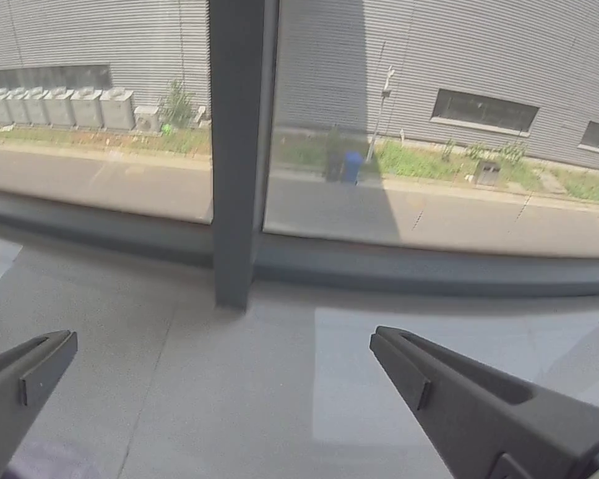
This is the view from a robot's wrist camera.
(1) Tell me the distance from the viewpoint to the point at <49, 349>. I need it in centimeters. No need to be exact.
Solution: Somewhere near 7 cm.
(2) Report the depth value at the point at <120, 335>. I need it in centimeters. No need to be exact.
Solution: I'd say 55 cm.
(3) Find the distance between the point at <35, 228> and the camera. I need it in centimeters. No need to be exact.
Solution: Somewhere near 63 cm.
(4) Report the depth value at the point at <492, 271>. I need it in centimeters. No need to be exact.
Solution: 72 cm.
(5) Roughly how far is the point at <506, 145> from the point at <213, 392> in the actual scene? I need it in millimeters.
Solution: That's roughly 675 mm.
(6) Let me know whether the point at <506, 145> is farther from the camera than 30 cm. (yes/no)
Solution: Yes
